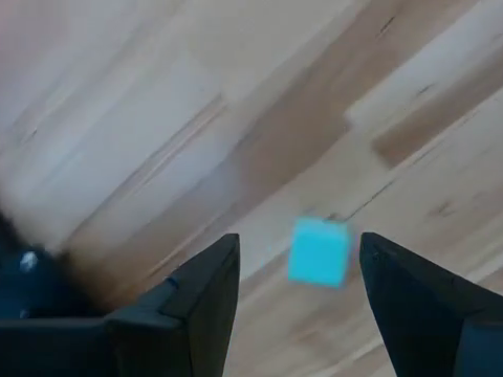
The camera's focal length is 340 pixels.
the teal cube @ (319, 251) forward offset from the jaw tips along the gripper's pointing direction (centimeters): 6.4
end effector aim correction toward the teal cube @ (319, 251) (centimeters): right by 1.4; down by 3.7
